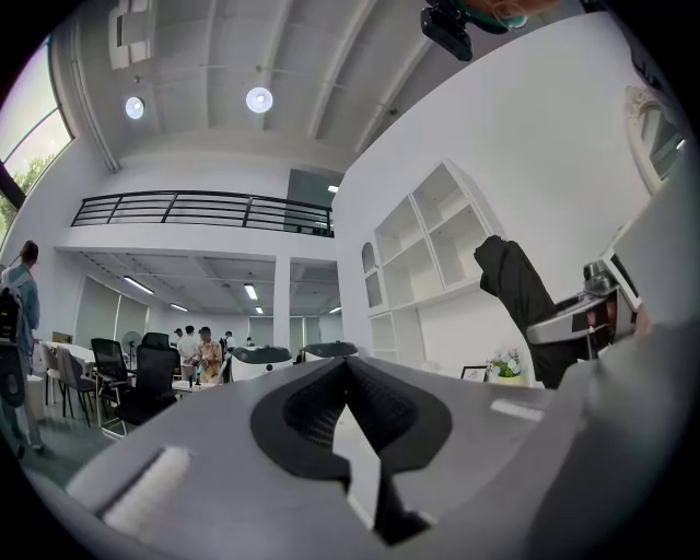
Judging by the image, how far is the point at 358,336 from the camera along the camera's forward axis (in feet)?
6.34

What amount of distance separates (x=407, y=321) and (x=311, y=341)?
5.37 meters

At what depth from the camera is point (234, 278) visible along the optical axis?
3194 millimetres

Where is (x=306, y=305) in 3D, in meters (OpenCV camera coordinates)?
(-1.473, 0.963, 5.648)

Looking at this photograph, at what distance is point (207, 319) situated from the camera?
4.55m

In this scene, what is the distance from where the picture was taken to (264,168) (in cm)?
329.1

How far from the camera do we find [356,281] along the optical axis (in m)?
2.08

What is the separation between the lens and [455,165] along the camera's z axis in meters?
0.71

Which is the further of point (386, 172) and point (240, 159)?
point (240, 159)

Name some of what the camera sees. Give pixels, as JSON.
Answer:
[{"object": "umbrella", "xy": [516, 288]}]

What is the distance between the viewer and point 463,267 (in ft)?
2.78

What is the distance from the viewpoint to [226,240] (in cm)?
207.8

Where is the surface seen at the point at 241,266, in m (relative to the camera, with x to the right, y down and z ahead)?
(-2.126, -0.237, 2.932)

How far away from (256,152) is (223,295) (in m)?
3.96

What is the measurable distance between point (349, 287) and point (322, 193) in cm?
388.5

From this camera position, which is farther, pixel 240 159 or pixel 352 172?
pixel 240 159

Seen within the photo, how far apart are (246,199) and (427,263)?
10.679ft

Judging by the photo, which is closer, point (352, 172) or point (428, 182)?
point (428, 182)
